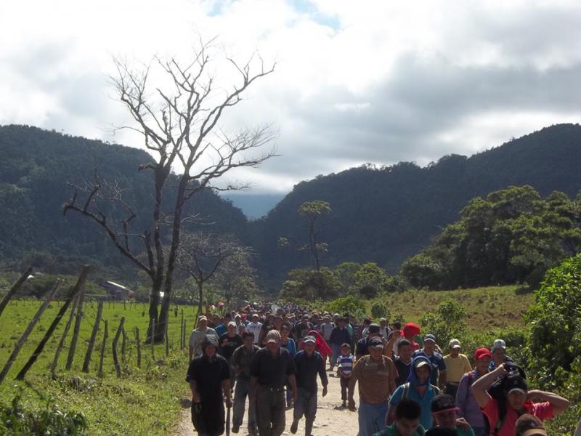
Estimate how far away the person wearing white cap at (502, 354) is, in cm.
788.3
